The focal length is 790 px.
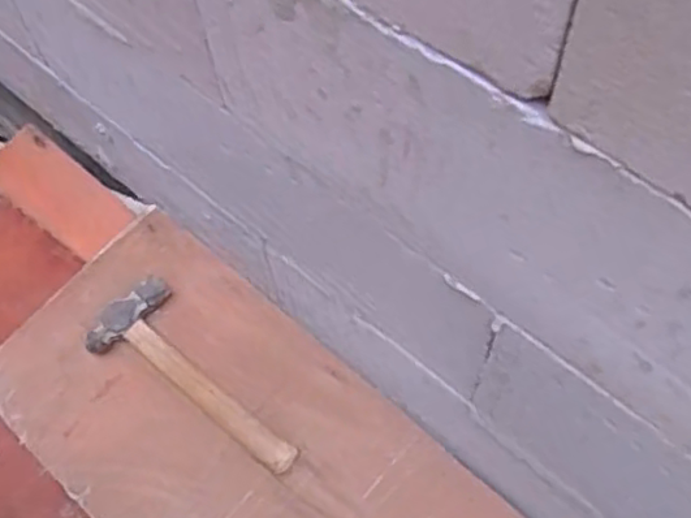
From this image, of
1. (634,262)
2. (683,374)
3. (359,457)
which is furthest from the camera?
(359,457)

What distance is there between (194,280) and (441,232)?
1.798ft

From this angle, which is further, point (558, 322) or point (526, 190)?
point (558, 322)

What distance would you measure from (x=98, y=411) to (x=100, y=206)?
0.993 ft

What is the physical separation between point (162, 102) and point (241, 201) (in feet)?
0.393

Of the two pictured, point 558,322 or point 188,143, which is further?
point 188,143

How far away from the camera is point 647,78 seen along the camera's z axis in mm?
293

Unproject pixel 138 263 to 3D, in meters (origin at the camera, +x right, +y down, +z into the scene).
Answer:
(-0.259, 0.006, 0.998)

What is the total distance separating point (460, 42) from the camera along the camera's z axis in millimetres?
360

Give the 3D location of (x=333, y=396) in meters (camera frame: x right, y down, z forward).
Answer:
(-0.014, 0.159, 0.923)

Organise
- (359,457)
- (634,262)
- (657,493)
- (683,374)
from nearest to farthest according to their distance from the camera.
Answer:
(634,262) < (683,374) < (657,493) < (359,457)

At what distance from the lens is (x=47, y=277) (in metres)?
1.052

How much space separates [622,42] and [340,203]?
0.331 m

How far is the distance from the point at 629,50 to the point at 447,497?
65.4 cm

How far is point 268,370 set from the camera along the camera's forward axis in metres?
0.941

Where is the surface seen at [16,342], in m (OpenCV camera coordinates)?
(-0.414, 0.106, 1.006)

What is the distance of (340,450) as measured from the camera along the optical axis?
88.6 cm

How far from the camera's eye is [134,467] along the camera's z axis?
0.914 metres

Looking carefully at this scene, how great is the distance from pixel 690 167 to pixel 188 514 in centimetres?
72.2

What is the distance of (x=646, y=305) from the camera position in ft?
1.329

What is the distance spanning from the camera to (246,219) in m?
0.817

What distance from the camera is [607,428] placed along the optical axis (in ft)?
1.813

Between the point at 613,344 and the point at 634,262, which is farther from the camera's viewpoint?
the point at 613,344
